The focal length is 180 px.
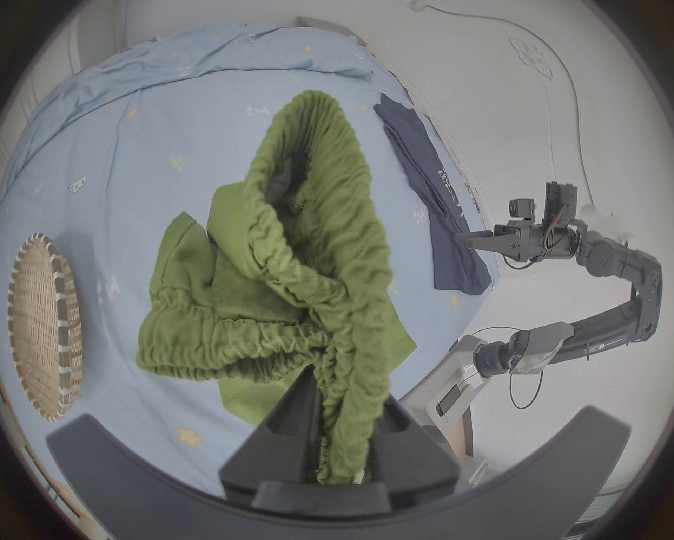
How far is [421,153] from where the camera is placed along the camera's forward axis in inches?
19.02

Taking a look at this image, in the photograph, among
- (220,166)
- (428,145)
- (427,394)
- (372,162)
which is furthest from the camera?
(428,145)

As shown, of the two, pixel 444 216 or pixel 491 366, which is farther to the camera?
pixel 444 216

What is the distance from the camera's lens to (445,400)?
31.8 cm

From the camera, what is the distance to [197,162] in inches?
9.17

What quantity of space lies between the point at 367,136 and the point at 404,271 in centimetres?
36.2

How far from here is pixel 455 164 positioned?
0.616m

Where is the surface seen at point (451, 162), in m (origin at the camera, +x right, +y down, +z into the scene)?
(0.470, -0.443, 0.602)

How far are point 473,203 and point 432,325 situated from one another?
0.576 m

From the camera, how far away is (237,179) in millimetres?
259

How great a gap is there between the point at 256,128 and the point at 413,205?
0.397 metres

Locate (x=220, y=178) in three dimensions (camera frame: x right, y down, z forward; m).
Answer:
(-0.190, -0.150, 0.248)

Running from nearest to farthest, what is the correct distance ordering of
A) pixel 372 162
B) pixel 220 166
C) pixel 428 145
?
pixel 220 166 < pixel 372 162 < pixel 428 145

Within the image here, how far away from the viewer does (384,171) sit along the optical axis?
40.7 centimetres

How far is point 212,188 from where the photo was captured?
0.786 ft

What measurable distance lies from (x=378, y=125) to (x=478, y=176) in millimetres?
480

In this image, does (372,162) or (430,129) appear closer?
(372,162)

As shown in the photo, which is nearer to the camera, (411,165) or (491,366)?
(491,366)

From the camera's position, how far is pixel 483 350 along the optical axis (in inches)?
14.08

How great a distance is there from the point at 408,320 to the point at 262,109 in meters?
0.552

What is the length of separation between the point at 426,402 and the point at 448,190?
23.89 inches

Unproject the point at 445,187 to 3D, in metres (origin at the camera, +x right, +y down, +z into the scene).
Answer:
(0.352, -0.268, 0.505)

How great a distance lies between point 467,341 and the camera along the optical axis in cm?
41.4
